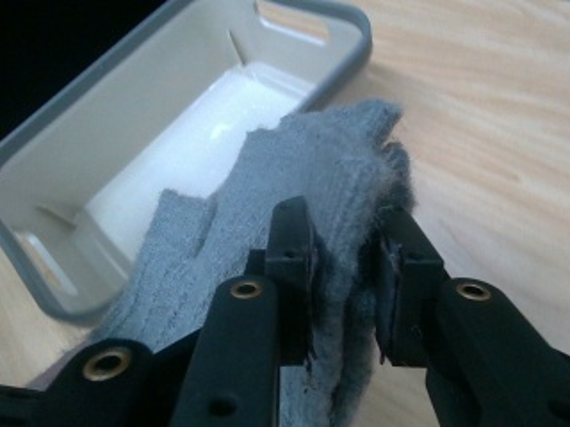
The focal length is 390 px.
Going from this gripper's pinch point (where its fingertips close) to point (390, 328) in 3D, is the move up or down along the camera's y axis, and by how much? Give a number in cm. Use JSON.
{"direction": "down", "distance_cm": 1.7}

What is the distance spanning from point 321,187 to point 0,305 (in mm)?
359

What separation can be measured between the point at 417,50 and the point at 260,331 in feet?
1.17

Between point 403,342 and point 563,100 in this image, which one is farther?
point 563,100

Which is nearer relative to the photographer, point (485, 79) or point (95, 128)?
point (485, 79)

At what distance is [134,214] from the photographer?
1.127 feet

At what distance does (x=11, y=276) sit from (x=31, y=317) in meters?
0.05

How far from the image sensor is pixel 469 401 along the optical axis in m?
0.06

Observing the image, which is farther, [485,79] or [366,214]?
[485,79]

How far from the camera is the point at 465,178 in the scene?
0.897ft

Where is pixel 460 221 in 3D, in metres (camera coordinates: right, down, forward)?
(0.119, 0.005, 0.259)

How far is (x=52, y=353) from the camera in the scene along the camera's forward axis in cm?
29.7

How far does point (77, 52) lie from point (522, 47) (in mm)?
727

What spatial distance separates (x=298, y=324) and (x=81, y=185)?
336mm

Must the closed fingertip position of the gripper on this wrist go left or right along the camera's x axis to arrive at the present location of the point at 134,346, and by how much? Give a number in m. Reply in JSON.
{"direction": "left", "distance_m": 0.036}

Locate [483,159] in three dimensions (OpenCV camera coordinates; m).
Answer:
(0.145, -0.040, 0.277)

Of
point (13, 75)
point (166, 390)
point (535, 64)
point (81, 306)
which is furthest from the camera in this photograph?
point (13, 75)

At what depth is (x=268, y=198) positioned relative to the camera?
0.11 meters

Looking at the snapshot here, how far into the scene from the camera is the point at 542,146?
0.27 m

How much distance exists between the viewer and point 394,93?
0.33m

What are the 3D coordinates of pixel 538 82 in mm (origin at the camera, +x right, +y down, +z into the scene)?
(201, -104, 296)

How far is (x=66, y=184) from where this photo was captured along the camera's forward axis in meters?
0.34

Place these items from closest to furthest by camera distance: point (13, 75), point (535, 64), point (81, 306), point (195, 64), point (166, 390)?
1. point (166, 390)
2. point (81, 306)
3. point (535, 64)
4. point (195, 64)
5. point (13, 75)

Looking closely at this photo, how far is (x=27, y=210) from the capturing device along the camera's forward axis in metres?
0.31

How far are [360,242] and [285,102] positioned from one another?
29.5 cm

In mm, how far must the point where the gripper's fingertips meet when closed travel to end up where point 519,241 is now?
189

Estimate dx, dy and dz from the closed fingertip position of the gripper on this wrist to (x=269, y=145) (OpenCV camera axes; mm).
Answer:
(-18, -28, 11)
